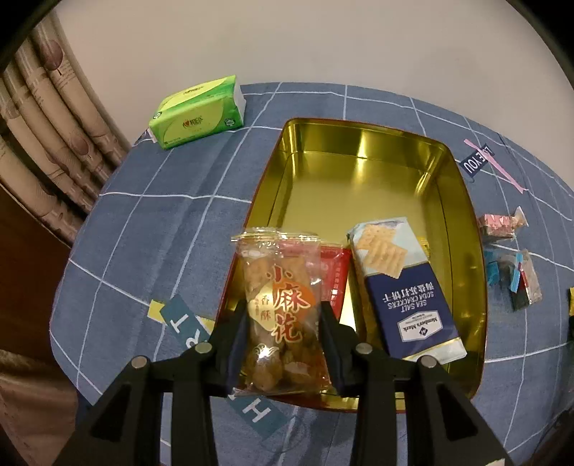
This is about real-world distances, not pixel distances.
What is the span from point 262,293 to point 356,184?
157 mm

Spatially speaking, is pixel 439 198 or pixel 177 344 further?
pixel 439 198

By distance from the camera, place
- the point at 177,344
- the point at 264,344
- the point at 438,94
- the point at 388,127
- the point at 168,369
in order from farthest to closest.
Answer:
the point at 438,94
the point at 388,127
the point at 177,344
the point at 264,344
the point at 168,369

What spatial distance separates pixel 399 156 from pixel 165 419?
13.77 inches

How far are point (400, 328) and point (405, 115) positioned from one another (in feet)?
1.070

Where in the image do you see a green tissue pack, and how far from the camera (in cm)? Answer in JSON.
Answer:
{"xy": [197, 114], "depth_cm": 24.5}

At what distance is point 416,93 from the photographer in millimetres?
281

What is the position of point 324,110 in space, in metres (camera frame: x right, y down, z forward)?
(0.062, -0.205, 0.280)

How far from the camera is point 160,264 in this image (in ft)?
0.642

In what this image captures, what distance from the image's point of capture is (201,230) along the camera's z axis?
20.5 cm

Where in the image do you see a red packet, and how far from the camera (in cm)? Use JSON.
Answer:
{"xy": [335, 272], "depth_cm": 15.8}

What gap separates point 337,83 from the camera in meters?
0.322

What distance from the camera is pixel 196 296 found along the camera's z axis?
0.176 m

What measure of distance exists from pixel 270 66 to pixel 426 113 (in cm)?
30.0

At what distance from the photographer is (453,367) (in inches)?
4.38

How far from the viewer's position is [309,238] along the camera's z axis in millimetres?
136

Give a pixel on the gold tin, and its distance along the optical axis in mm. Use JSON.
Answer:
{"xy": [358, 169], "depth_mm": 218}

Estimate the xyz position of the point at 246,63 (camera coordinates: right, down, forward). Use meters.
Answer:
(-0.072, -0.364, 0.318)

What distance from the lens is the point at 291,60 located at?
30.1 cm

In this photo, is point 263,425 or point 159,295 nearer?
point 263,425

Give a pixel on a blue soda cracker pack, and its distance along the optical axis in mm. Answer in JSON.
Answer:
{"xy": [405, 287], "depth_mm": 126}
